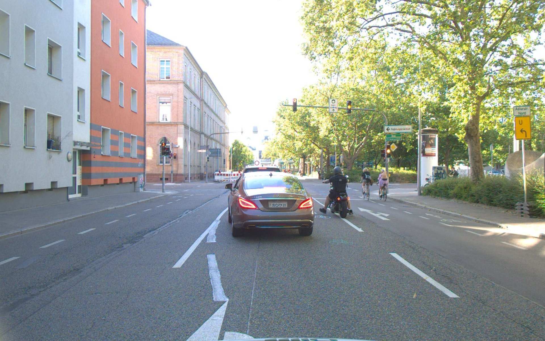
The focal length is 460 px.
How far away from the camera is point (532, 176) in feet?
51.3

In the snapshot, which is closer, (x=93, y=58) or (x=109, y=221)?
(x=109, y=221)

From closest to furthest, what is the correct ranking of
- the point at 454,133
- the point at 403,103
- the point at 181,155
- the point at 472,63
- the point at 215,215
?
the point at 215,215 → the point at 472,63 → the point at 454,133 → the point at 181,155 → the point at 403,103

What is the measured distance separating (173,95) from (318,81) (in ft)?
51.8

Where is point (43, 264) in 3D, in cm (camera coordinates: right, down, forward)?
(-391, 154, 769)

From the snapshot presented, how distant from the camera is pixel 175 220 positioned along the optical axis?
14326 mm

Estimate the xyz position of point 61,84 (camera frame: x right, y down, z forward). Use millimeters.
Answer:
(-8745, -3226, 18619)

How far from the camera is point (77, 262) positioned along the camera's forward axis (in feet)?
25.5

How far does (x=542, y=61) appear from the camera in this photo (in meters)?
20.9

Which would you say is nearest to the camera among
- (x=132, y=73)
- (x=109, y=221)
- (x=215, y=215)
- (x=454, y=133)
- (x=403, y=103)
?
(x=109, y=221)

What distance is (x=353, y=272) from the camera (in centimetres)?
690

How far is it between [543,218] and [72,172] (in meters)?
17.9

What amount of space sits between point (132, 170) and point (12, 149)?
13.3 m

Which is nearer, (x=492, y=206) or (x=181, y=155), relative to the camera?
(x=492, y=206)

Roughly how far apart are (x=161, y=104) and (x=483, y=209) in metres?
38.0

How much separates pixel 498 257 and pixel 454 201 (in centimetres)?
1353

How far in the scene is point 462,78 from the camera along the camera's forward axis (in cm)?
2033

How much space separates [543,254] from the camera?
880cm

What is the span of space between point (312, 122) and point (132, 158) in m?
35.0

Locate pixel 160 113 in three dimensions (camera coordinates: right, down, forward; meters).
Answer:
(-12.32, -5.48, 48.49)

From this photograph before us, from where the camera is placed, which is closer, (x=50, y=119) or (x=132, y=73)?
(x=50, y=119)

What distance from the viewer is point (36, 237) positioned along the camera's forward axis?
35.7ft

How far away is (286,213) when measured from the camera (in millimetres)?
9628
